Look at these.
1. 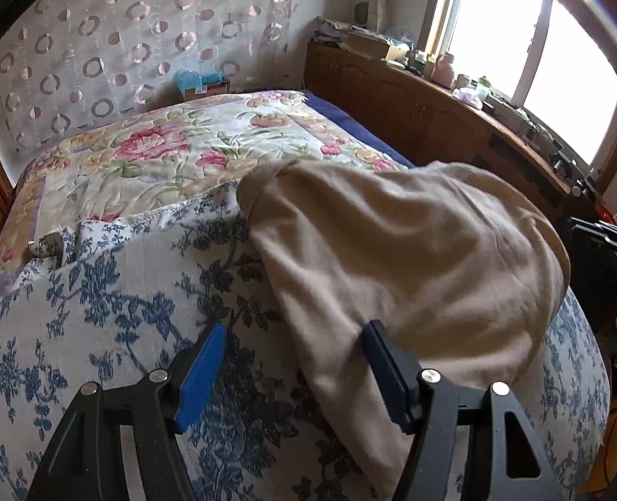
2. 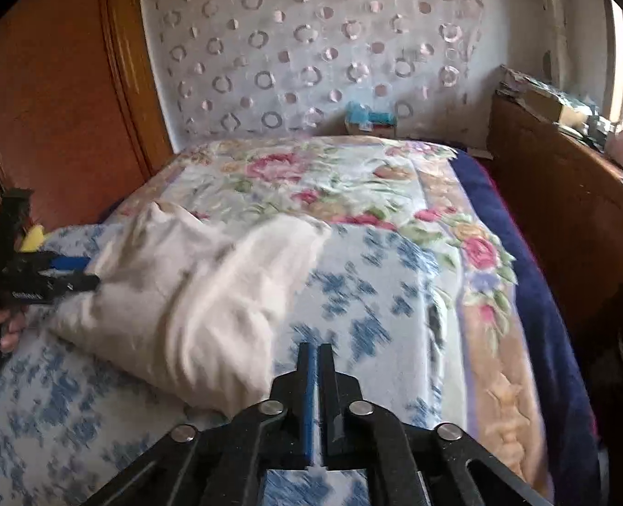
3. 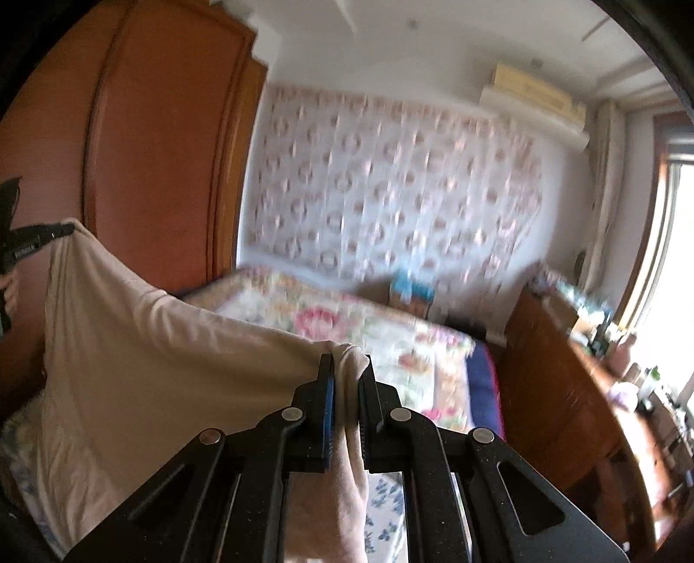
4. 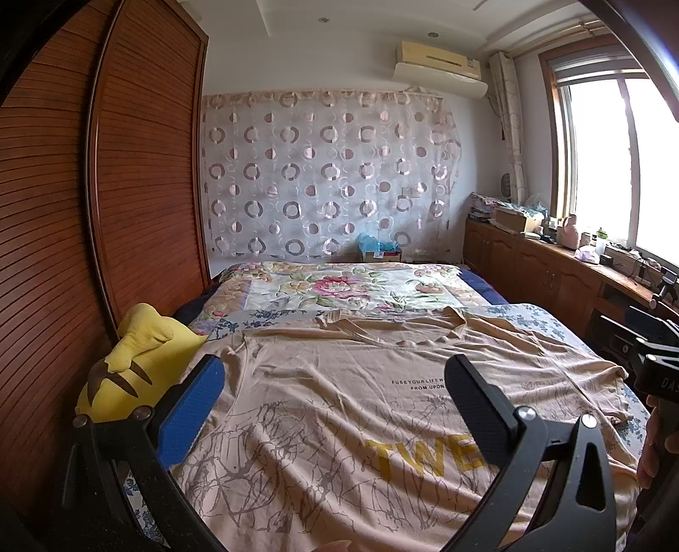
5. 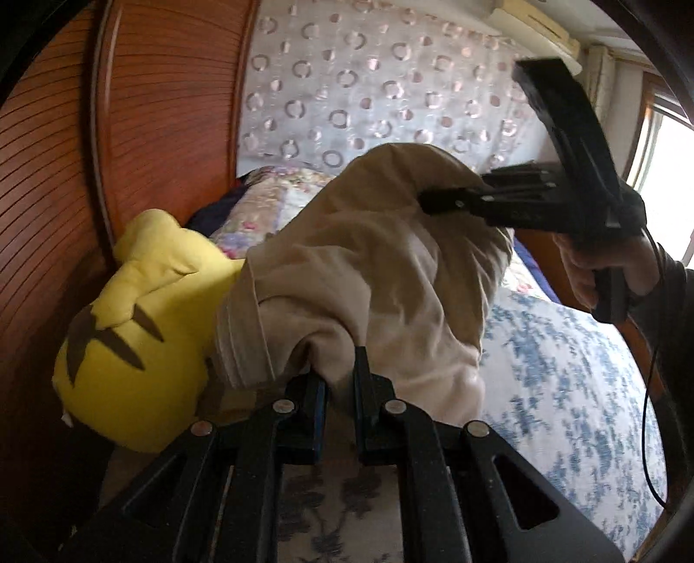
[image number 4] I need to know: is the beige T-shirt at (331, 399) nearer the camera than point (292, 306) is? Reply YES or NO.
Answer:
YES.
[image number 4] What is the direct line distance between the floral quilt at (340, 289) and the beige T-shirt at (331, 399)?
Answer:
100.1 centimeters.
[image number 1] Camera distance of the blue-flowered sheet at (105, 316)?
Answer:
10.8 centimeters.
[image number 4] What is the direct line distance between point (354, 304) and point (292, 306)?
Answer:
25.7 centimeters.
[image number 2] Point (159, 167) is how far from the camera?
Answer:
136.4 centimeters.
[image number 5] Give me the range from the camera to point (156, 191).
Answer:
52.6 centimeters.
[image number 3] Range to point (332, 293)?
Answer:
145.8 centimeters.
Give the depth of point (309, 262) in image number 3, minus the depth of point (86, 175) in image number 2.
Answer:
134.8 centimeters.
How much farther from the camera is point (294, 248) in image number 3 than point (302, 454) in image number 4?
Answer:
201.3 centimeters.
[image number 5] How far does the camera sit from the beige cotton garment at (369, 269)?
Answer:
14.1 centimeters.
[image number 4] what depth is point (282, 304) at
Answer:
108.9 centimeters.
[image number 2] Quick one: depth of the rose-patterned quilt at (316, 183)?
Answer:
101.8 centimeters.
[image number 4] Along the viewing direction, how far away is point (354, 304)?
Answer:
108.9 centimeters.
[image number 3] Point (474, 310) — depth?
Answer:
195.3 centimeters.
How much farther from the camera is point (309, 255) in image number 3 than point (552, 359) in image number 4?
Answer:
190.3 centimeters.
